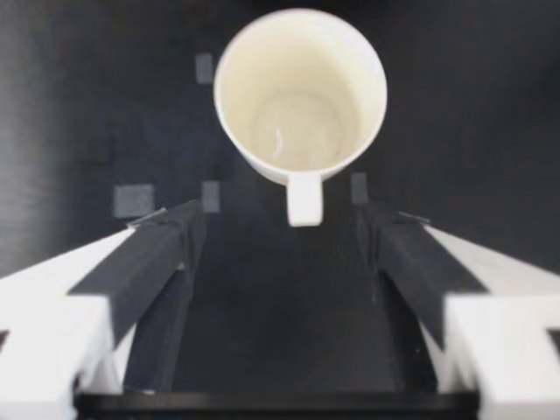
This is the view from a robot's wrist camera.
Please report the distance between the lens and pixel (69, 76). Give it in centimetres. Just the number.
34.4
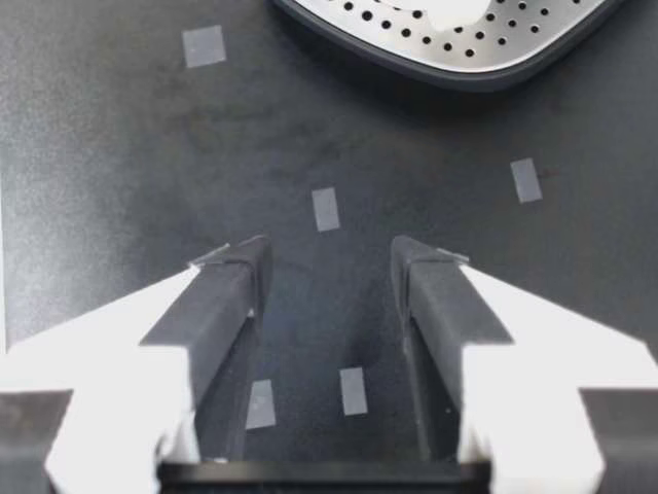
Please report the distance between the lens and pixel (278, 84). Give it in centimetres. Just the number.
30.5
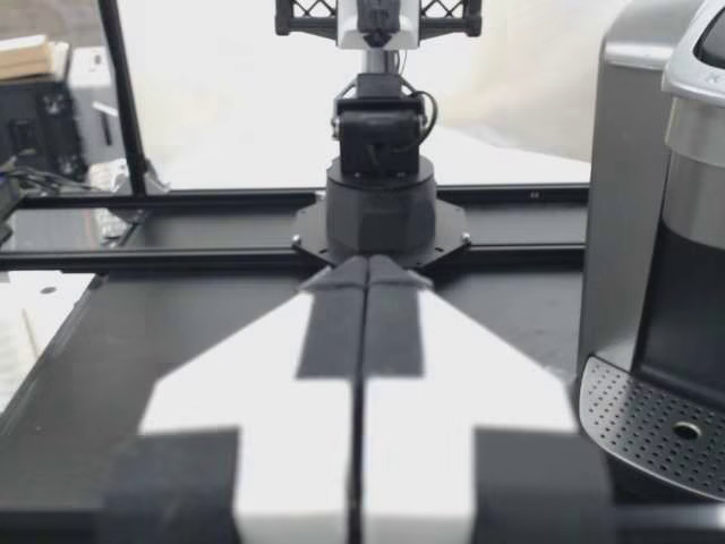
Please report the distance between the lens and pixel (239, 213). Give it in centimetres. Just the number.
93.0
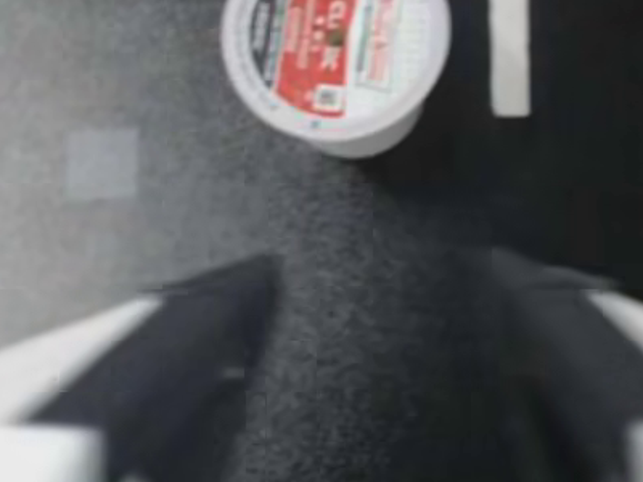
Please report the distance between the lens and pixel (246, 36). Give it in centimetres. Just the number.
23.1
